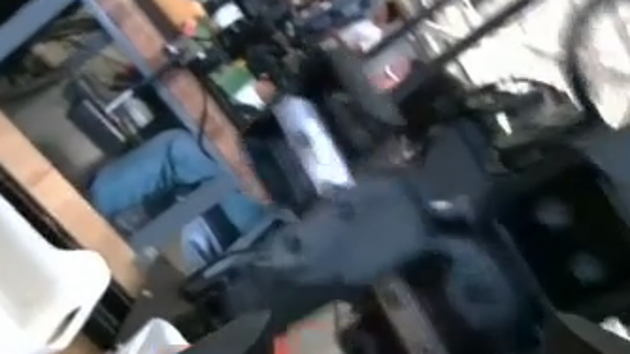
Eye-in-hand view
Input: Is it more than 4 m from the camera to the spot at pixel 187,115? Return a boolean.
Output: False
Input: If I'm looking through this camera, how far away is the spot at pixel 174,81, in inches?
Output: 61.5 in
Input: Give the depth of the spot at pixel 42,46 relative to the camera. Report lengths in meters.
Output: 2.620 m
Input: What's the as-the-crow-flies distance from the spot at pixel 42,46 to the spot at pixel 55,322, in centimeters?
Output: 240.4 cm
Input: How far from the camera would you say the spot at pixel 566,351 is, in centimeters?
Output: 9.2 cm
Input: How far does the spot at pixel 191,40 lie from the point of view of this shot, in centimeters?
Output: 165.4 cm
